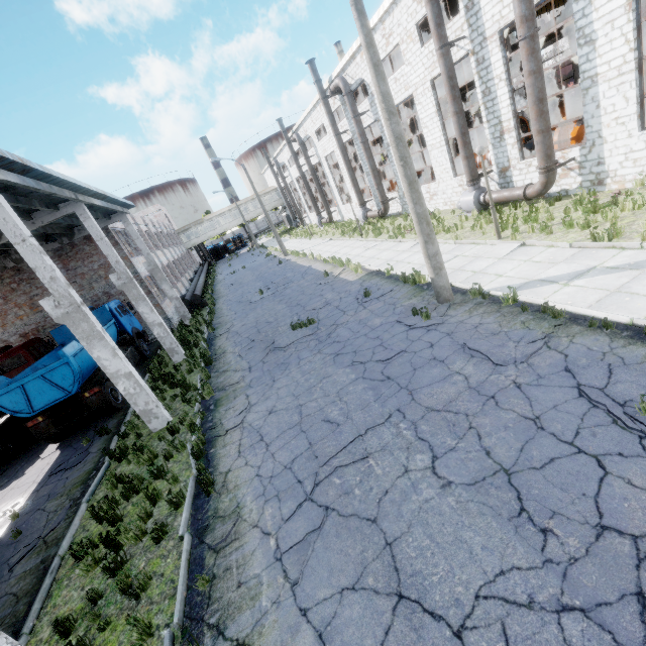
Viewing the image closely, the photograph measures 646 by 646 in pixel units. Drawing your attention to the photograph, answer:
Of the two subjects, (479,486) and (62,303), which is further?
(62,303)

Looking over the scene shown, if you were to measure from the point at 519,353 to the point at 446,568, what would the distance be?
435 cm

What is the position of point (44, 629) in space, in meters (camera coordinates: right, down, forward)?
(-4.71, 5.19, 5.47)

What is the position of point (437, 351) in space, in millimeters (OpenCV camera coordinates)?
(2757, 692, 7773)

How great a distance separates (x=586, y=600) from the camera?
3178 millimetres

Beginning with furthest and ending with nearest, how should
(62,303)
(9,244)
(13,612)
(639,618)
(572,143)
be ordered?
1. (9,244)
2. (572,143)
3. (62,303)
4. (13,612)
5. (639,618)

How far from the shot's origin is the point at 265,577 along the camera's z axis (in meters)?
4.68

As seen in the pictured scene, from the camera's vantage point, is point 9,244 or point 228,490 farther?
point 9,244

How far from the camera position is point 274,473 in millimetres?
6453

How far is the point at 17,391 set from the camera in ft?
36.7

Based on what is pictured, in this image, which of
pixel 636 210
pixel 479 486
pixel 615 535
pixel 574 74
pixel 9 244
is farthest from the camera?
pixel 574 74

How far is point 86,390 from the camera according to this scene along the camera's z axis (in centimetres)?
1259

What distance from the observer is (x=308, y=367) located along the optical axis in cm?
975

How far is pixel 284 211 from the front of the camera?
62000mm

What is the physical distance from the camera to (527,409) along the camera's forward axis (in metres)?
5.35

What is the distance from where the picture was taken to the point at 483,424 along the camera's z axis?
5.44 m

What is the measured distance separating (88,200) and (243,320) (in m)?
8.42

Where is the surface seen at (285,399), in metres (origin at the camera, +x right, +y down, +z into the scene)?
(-1.02, 2.06, 8.74)

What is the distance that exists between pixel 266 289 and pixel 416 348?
1532cm

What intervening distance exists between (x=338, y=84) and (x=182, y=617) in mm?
27709

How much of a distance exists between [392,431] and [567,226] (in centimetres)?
967

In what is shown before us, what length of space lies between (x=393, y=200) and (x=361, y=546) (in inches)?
1010

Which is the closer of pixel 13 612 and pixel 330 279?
pixel 13 612
